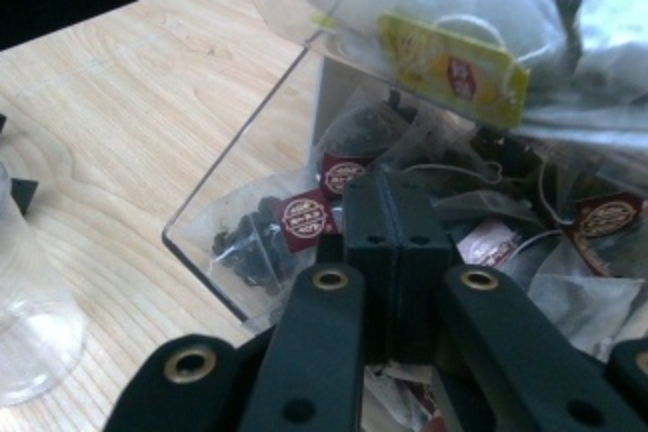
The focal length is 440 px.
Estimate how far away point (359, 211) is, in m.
0.094
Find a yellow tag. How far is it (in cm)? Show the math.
Position in the image: (461, 71)
Edge pixels: (382, 42), (522, 97)
Apparent span = √((522 − 382)² + (97 − 42)²) = 150 px
Actual span ≈ 3.2 cm
Depth = focal length × actual span / apparent span = 440 × 3.2 / 150 = 9.4 cm
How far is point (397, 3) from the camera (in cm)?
8.2
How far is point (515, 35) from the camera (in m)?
0.073
